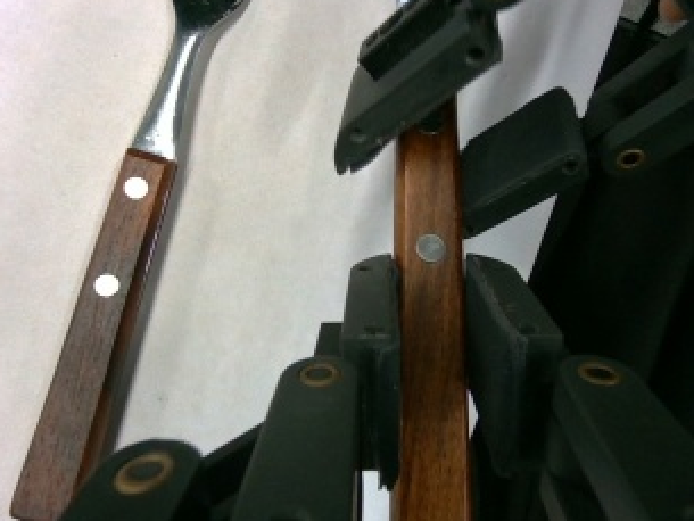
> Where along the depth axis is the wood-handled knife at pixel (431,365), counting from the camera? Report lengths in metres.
It's roughly 0.086 metres from the lens.
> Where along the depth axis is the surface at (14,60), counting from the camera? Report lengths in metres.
It's roughly 0.147 metres from the lens.
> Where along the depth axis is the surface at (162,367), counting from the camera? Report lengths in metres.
It's roughly 0.142 metres from the lens.
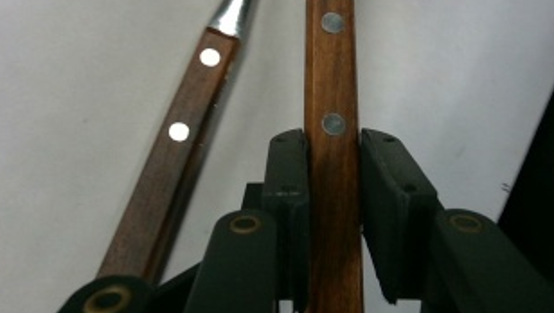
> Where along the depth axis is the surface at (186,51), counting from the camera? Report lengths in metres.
It's roughly 0.140 metres from the lens.
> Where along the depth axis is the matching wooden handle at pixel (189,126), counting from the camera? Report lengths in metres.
It's roughly 0.128 metres from the lens.
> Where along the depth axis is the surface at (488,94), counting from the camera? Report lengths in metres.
It's roughly 0.140 metres from the lens.
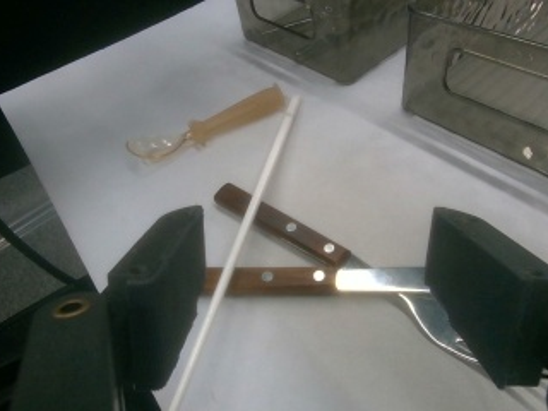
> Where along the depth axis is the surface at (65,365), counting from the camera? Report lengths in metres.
It's roughly 0.053 metres from the lens.
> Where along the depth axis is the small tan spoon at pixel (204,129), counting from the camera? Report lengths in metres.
It's roughly 0.296 metres from the lens.
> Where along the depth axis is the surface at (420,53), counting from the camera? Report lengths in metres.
It's roughly 0.237 metres from the lens.
